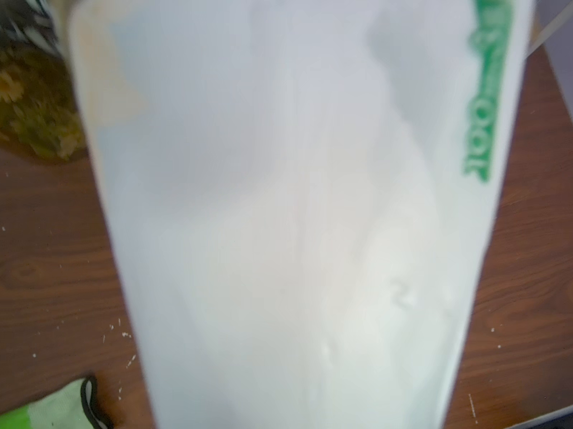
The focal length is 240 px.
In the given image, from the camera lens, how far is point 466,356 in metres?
0.34

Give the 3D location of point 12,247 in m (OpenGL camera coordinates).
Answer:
(-0.353, -0.040, -0.327)

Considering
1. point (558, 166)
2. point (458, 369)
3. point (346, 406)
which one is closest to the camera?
point (346, 406)

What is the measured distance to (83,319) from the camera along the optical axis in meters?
0.31

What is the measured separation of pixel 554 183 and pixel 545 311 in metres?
0.22

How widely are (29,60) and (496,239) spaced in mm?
640

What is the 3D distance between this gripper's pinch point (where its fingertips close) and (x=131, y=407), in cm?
32.8

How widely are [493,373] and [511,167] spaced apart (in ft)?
1.07

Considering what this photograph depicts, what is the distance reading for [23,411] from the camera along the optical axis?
0.912 feet

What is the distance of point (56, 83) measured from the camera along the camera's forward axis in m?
0.29

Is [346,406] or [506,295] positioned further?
[506,295]

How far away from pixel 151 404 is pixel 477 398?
0.45 metres

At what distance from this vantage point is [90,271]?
0.33 m

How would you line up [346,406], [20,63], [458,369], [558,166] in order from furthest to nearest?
[558,166] > [458,369] > [20,63] > [346,406]

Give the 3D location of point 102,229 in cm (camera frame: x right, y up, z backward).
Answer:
(-24.9, -2.0, -34.0)

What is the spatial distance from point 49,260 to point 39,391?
14.7 cm

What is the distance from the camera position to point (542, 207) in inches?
15.86

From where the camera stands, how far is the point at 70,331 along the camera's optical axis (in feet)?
1.01

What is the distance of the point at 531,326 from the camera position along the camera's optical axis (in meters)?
0.35

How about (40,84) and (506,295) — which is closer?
(40,84)

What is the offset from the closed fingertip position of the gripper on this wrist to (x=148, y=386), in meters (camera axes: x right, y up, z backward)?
(-0.179, -0.147, -0.208)

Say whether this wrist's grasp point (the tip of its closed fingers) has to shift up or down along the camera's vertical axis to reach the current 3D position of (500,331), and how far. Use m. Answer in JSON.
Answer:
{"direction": "down", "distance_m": 0.113}

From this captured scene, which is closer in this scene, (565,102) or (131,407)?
(131,407)

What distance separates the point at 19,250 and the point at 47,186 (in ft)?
0.28

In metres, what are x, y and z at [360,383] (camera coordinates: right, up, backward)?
(0.027, -0.058, -0.084)

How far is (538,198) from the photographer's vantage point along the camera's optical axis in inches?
15.99

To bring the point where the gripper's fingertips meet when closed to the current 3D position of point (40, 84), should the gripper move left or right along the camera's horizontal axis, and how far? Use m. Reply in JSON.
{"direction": "left", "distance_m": 0.262}
